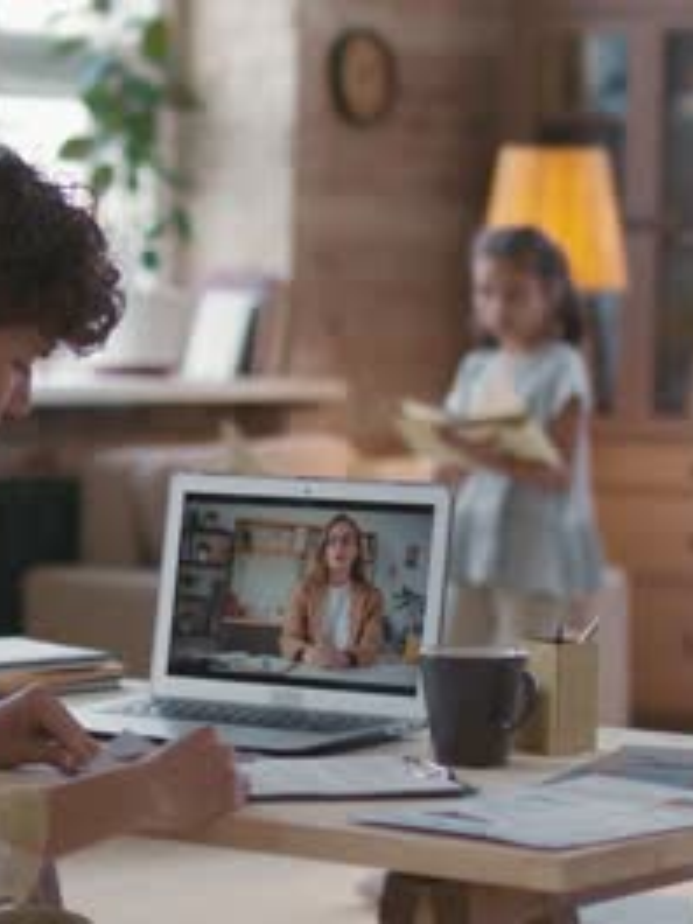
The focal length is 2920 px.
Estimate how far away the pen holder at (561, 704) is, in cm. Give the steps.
Edge pixels: (554, 641), (554, 756)
Actual size ≈ 11.1 cm
Size in pixels = 756 − 641 = 115 px
Depth = focal length × actual size / size in pixels = 2920 × 11.1 / 115 = 281.8 cm
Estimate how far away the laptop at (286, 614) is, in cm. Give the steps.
Edge pixels: (75, 709), (424, 709)
Actual size ≈ 36.5 cm
Size in pixels = 424 − 75 = 349 px
Depth = focal length × actual size / size in pixels = 2920 × 36.5 / 349 = 305.4 cm
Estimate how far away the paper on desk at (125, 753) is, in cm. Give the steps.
Edge pixels: (82, 769), (158, 744)
Actual size ≈ 7.5 cm
Size in pixels = √((158 − 82)² + (769 − 744)²) = 80 px
Depth = focal length × actual size / size in pixels = 2920 × 7.5 / 80 = 273.8 cm
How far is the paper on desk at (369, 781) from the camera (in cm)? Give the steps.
Edge pixels: (241, 779), (455, 774)
Actual size ≈ 19.0 cm
Size in pixels = √((455 − 241)² + (779 − 774)²) = 214 px
Depth = focal length × actual size / size in pixels = 2920 × 19.0 / 214 = 259.3 cm
